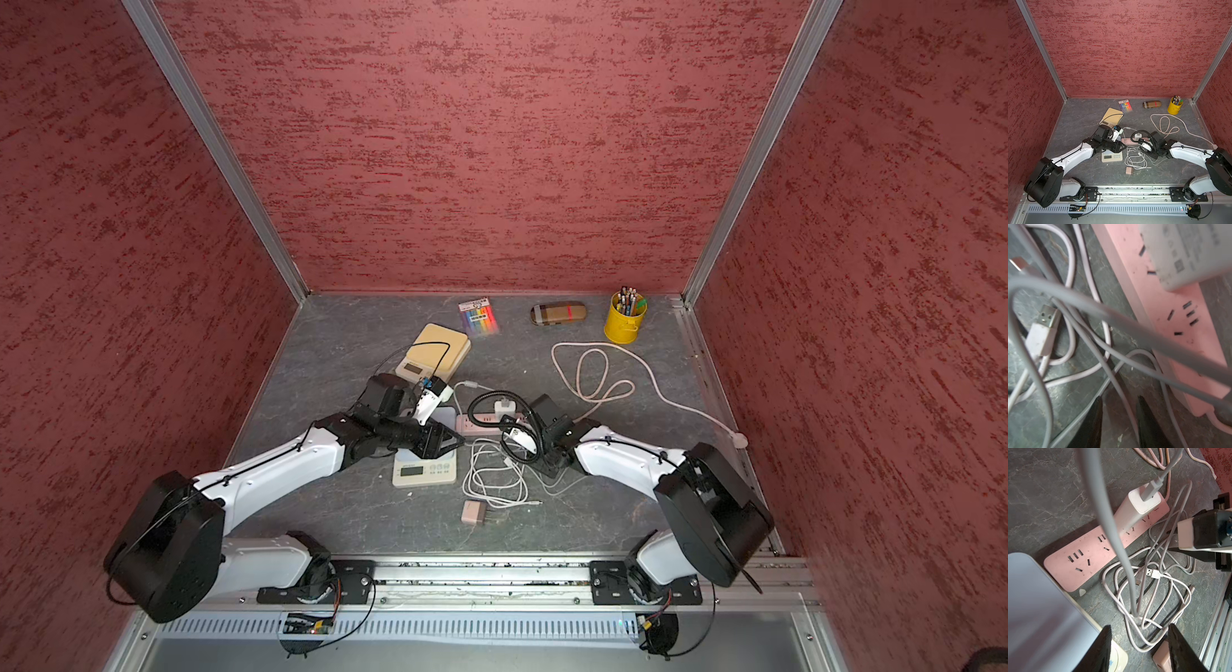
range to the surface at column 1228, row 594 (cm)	30
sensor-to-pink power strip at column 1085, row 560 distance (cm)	16
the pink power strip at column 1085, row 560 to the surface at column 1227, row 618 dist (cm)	38
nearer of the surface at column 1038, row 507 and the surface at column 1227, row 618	surface at column 1038, row 507
